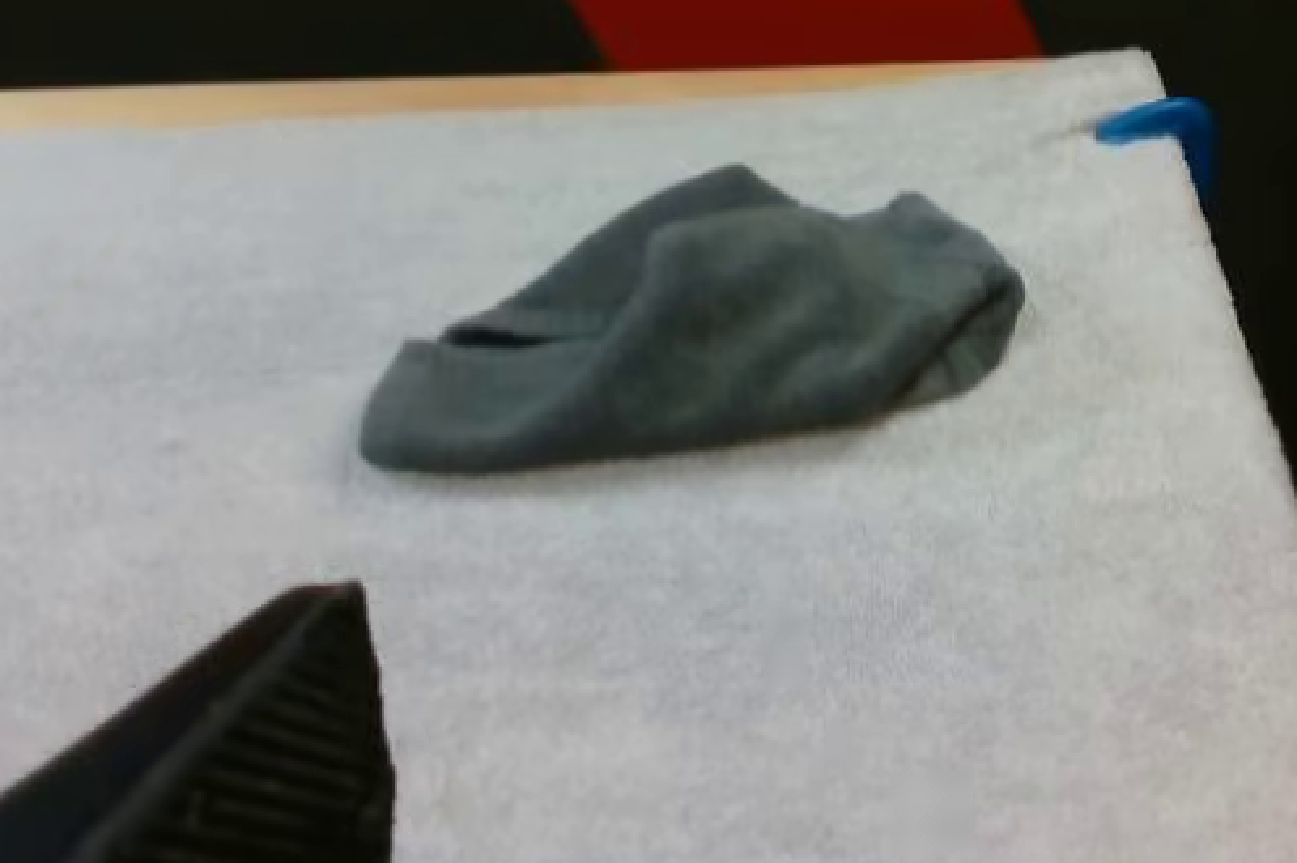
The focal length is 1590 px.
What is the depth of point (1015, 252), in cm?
65.6
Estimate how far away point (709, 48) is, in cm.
106.9
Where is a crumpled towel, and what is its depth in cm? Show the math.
Position in the image: (696, 320)
Edge pixels: (398, 357), (1008, 262)
Apparent span = √((1008 − 398)² + (357 − 262)²) = 617 px
True span ≈ 23.2 cm
Depth = focal length × true span / apparent span = 1590 × 23.2 / 617 = 59.8 cm
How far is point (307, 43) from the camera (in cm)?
104.9
